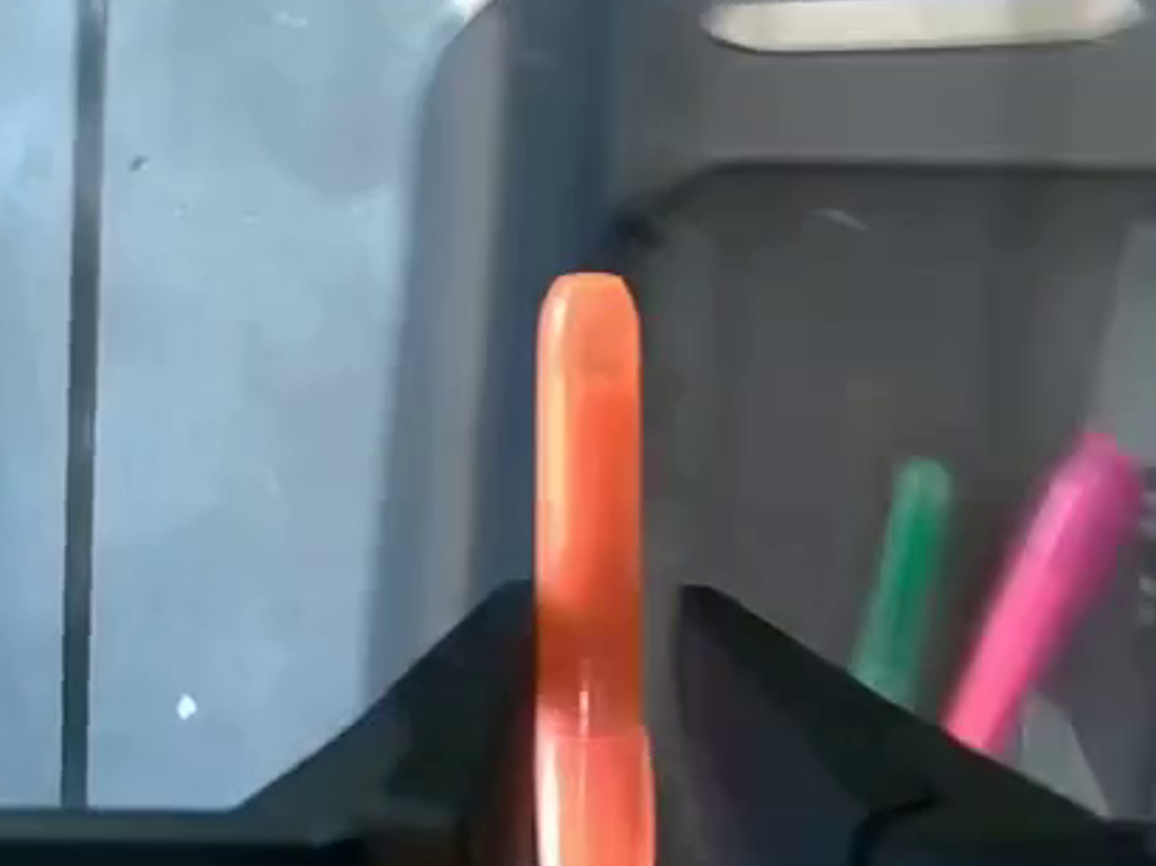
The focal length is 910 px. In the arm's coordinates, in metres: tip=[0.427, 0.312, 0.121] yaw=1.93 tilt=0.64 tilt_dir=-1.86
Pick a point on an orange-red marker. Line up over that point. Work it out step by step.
Orange-red marker: at (589, 622)
Where the gripper would land: (622, 634)
Offset right in the image: about 0.002 m
Offset up in the image: about 0.002 m
Image right, in the arm's axes = (cos(yaw), sin(yaw)) = (cos(1.93), sin(1.93)) = (-0.352, 0.936)
Image up, in the arm's axes = (-sin(yaw), cos(yaw)) = (-0.936, -0.352)
Move = offset right * image right + offset up * image up = 0.002 * (-0.352, 0.936) + 0.002 * (-0.936, -0.352) = (-0.003, 0.001) m
Goal = tip + move = (0.427, 0.312) + (-0.003, 0.001) = (0.424, 0.313) m
Length of the move = sqrt((-0.003)^2 + 0.001^2) = 0.003 m
Lined up already (within 0.02 m)? 0.003 < 0.02, so yes
